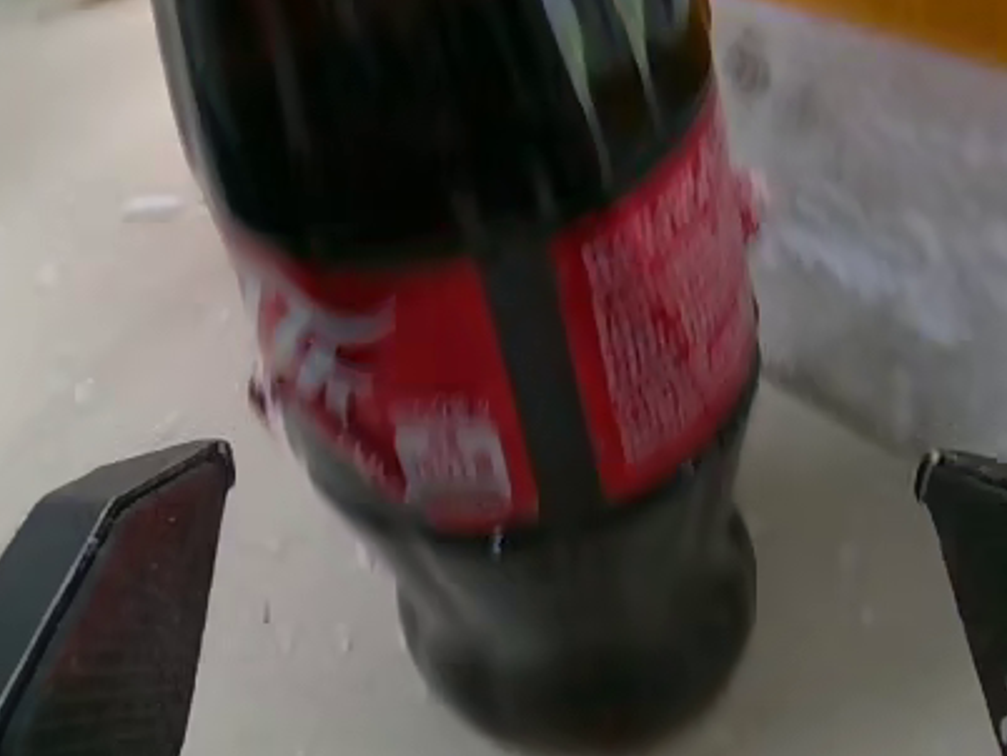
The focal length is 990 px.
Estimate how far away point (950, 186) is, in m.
0.132
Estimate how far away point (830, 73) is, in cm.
13.7
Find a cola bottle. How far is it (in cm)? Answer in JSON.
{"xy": [532, 421], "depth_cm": 10.4}
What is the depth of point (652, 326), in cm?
10.3
